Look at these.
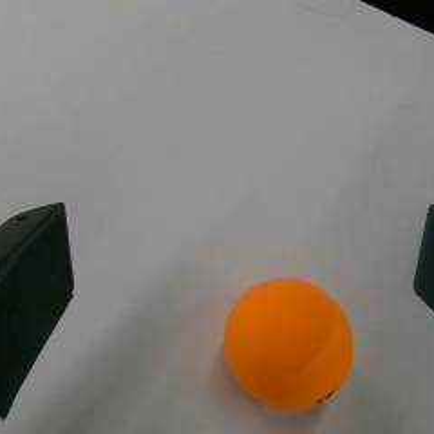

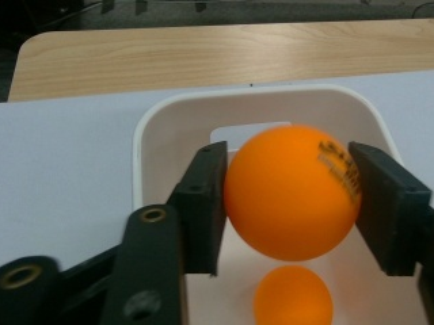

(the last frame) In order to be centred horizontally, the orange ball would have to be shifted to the left.
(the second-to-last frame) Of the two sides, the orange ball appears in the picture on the right.
